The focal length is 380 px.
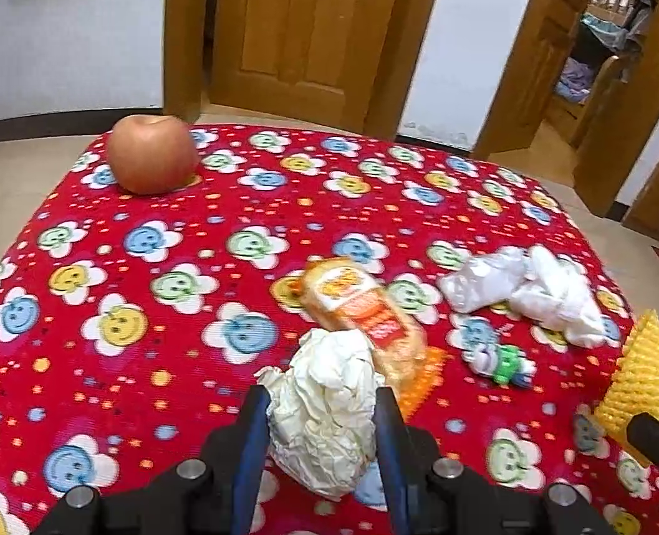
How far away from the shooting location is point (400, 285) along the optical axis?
255 mm

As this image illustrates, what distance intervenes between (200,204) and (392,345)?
18.1 cm

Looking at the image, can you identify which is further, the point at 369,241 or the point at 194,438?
the point at 369,241

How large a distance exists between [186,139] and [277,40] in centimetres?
153.8

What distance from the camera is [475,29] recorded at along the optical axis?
3.882ft

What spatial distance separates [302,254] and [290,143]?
16.8cm

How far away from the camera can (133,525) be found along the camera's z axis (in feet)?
0.184

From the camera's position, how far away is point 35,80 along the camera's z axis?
3.907 ft

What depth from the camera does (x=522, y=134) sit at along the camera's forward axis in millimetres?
2043

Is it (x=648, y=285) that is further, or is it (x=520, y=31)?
(x=648, y=285)

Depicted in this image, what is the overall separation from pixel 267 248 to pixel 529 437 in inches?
8.15

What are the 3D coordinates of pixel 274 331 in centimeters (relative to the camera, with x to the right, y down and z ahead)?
(-3.1, 3.5, 21.0)

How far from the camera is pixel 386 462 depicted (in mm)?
83

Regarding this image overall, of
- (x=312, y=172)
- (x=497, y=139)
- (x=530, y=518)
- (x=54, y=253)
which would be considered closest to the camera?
(x=530, y=518)

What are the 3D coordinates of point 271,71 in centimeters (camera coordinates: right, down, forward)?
(-26.4, -91.7, 160.4)

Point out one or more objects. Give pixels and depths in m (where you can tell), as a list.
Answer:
- apple (153, 153): 0.259 m
- net (648, 379)
- orange snack wrapper (368, 317): 0.203 m
- white plastic bag (524, 292): 0.239 m
- red flowered tablecloth (143, 385): 0.170 m

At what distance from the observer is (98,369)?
169 millimetres

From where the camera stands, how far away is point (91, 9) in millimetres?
1030
